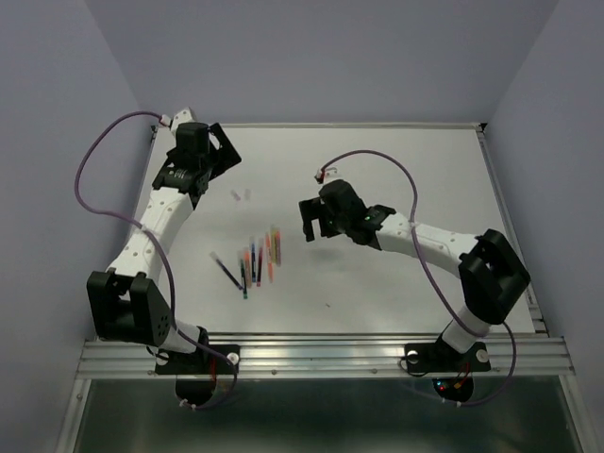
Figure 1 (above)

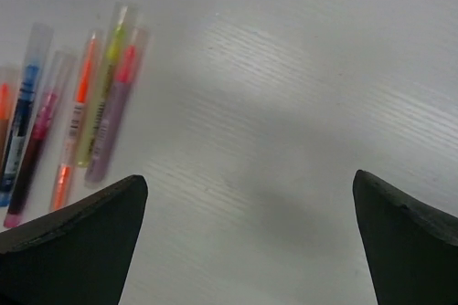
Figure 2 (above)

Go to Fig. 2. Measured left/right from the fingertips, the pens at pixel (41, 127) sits 15.5 cm left.
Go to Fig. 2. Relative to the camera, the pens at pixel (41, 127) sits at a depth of 26.2 cm.
